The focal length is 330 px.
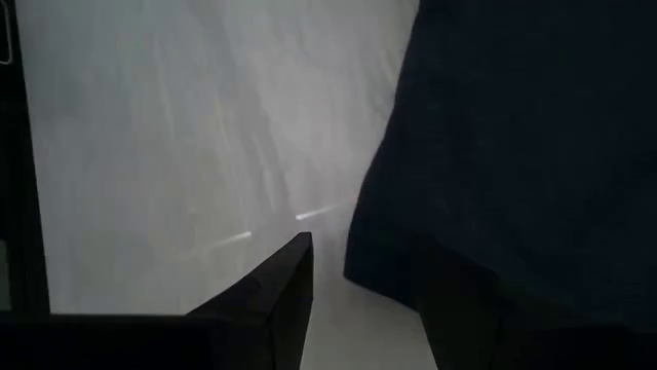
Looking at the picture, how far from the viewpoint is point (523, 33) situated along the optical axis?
0.142m

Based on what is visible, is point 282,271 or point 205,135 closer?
point 282,271

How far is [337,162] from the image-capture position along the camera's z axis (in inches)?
5.71

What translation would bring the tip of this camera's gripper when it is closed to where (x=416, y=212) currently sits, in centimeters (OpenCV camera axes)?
(2.4, -0.8, 2.5)

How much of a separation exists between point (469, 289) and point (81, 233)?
15.7 centimetres

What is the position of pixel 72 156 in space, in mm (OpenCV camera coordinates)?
(-119, -14, 152)

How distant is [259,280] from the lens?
0.070 meters

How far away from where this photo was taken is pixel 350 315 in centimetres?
13.1

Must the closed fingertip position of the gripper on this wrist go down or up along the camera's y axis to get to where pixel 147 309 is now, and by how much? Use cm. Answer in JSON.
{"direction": "down", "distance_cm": 3.2}

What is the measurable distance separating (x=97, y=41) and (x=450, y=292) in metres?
0.195

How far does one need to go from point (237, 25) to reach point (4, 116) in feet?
0.382

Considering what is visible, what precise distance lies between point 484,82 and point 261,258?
0.396ft

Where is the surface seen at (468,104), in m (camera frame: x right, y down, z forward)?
(0.060, -0.035, 0.141)

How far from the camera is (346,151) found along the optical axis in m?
0.146

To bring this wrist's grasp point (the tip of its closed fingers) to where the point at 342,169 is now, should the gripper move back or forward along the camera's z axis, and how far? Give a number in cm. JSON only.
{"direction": "forward", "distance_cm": 3.5}

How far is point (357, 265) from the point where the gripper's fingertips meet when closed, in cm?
2.8

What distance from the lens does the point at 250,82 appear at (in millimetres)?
156

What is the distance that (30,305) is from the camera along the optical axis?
0.458ft

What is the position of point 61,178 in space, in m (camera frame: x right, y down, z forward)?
(-0.122, -0.004, 0.150)

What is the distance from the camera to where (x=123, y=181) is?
149 mm

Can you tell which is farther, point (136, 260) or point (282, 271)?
point (136, 260)

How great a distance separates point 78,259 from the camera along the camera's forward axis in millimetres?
142

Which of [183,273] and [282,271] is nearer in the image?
[282,271]

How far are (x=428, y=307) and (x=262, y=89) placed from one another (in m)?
0.117

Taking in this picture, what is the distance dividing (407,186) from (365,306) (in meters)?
0.051
